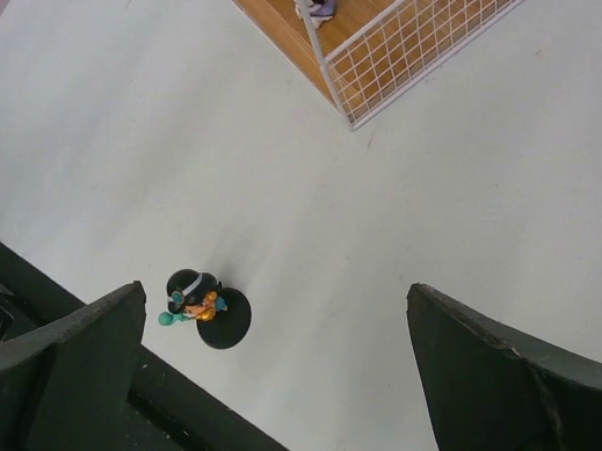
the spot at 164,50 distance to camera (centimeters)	47.1
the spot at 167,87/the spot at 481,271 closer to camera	spot at 481,271
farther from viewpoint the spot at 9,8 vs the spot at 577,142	spot at 9,8
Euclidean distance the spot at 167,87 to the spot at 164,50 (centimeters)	5.0
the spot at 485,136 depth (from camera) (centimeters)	32.1
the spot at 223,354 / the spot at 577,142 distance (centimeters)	27.9
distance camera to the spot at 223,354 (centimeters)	33.1
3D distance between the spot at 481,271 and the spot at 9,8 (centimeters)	70.6
